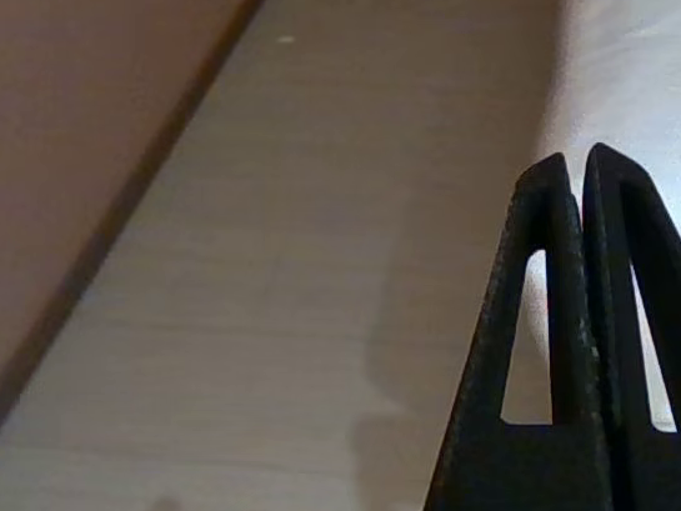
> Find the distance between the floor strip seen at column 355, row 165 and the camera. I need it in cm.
136.1 centimeters from the camera.
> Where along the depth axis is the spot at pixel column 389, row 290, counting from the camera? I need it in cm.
About 116.8 centimeters from the camera.
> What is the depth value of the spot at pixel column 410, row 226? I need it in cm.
About 124.6 centimeters from the camera.
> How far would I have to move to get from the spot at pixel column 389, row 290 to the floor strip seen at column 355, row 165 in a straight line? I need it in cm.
Straight line: 27.9 centimeters.
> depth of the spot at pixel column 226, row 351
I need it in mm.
1147 millimeters from the camera.
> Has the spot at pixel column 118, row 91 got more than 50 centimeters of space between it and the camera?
yes
